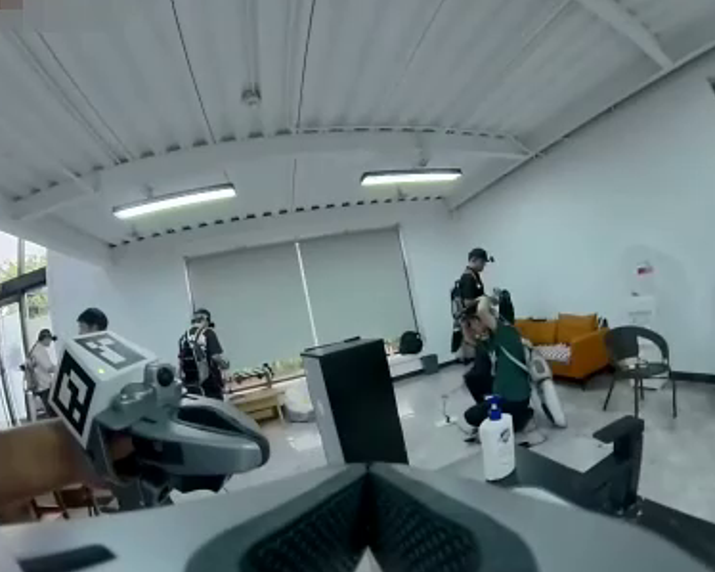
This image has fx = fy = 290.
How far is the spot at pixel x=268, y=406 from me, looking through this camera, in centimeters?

341.6 cm

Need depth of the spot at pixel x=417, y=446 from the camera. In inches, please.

83.4 in

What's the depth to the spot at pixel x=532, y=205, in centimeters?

319.2 cm

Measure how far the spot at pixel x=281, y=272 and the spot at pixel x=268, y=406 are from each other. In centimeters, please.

195.2 cm

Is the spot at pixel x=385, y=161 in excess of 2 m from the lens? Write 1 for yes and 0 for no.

1

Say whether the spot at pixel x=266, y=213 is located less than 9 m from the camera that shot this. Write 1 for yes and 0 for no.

1

